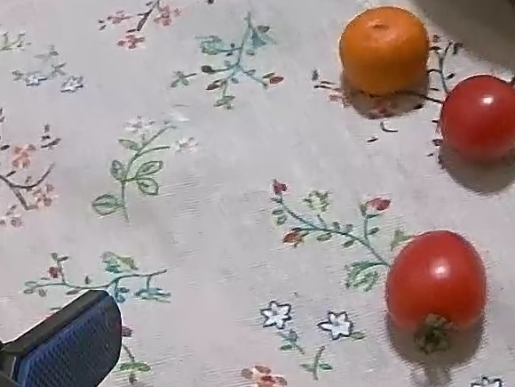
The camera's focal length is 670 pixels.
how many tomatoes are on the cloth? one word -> Two
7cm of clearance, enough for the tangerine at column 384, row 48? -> Yes.
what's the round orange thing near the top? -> a tangerine
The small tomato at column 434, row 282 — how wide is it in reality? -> Roughly 3.0cm.
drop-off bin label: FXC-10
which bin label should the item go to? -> FXC-10
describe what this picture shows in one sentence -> Some red and orange produce sits on a pale floral-patterned cloth, with a dark blue and black gripper tip at the lower left.
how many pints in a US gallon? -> 8 pints
